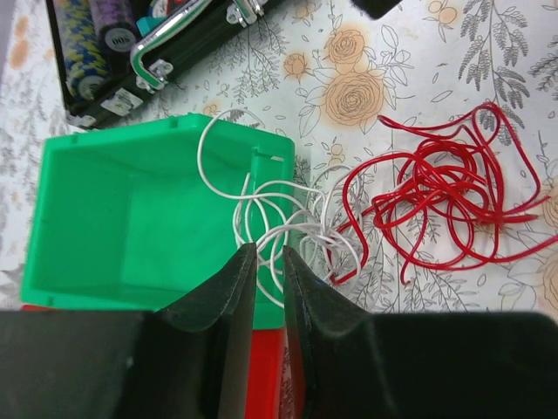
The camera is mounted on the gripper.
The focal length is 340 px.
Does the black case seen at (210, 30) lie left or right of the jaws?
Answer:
left
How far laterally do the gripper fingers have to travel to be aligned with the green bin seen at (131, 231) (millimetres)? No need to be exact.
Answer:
left by 125
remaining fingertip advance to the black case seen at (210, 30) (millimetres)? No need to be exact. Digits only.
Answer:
198
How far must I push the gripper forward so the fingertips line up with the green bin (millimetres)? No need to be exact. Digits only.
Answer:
99
